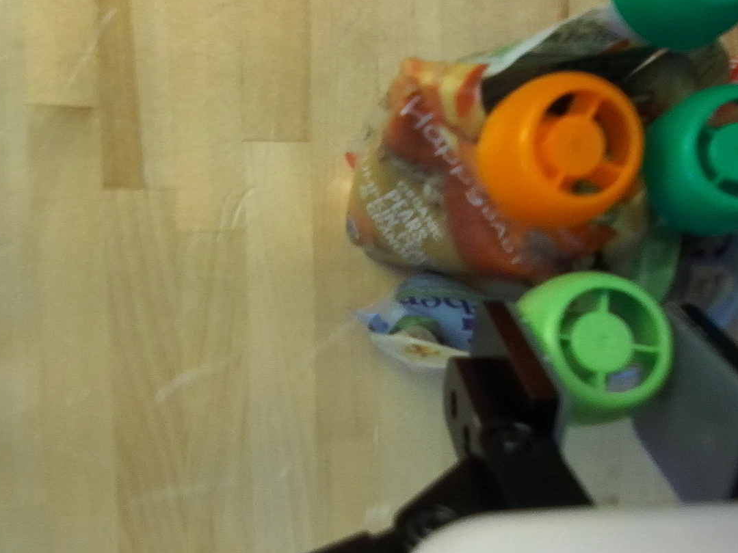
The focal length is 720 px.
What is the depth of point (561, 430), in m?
0.122
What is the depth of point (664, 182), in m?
0.160
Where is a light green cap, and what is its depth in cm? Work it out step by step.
Position in the image: (600, 344)
Opposite edges: (570, 273), (637, 406)
Apparent span = √((637 - 570)² + (406 - 273)²) = 149 px
Physical span ≈ 3.1 cm
Depth = focal length × physical span / apparent span = 720 × 3.1 / 149 = 15.0 cm
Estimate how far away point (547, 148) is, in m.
0.150
